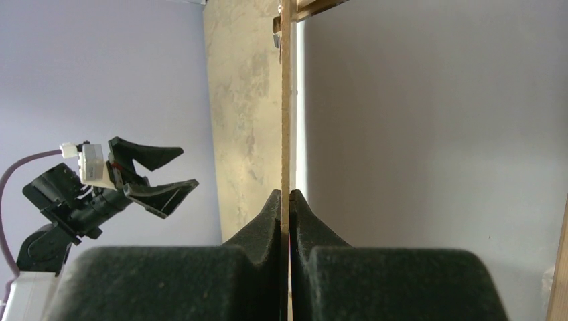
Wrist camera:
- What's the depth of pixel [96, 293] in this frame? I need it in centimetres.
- about 3.1cm
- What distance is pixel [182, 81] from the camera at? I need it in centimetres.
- about 83.2cm
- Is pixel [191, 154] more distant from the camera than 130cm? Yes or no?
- no
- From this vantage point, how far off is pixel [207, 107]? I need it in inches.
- about 34.3in
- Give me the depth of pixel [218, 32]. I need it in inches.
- about 27.6in
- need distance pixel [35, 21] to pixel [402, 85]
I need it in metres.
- about 0.851m
